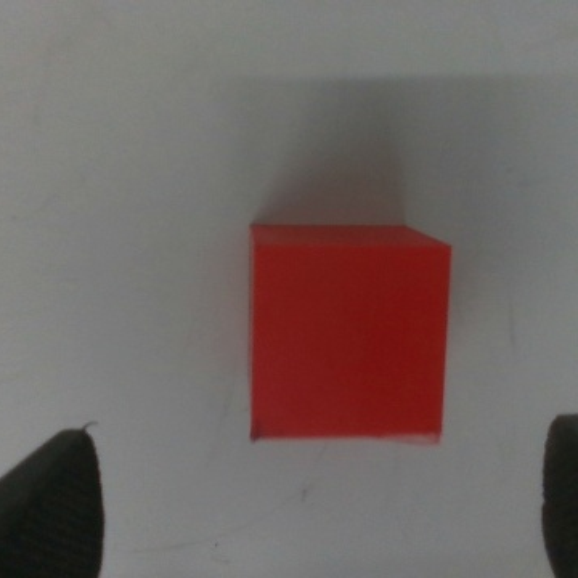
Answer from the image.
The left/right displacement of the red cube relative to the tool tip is 0.8 centimeters to the right.
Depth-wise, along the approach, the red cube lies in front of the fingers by 5.5 centimeters.
